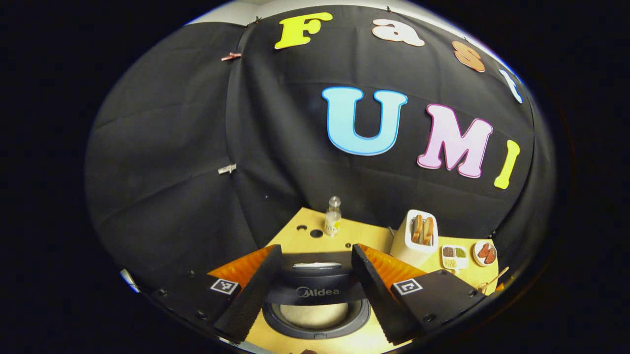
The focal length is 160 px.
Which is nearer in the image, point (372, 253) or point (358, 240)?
point (372, 253)

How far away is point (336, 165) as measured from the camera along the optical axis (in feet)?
2.093

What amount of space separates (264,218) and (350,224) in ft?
1.655

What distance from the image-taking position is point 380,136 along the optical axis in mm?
532

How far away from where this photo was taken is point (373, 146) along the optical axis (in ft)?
1.823

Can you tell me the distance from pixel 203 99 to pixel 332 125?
0.602 m

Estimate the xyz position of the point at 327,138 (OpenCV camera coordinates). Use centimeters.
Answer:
(4.6, -18.5, 60.7)

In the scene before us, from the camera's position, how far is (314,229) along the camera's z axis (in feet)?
2.041

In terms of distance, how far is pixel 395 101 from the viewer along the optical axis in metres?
0.457

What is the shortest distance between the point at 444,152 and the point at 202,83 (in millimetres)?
1078

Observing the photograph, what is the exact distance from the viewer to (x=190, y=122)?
0.471 m

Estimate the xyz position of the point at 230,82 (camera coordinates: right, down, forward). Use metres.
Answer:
(-0.428, -0.551, 0.555)

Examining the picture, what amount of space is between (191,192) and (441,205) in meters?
1.135

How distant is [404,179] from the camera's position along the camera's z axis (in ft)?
1.841

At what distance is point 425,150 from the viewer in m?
0.489

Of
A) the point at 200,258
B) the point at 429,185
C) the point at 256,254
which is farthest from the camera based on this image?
the point at 200,258

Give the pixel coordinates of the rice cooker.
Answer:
(315, 322)

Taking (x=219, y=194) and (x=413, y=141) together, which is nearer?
(x=413, y=141)
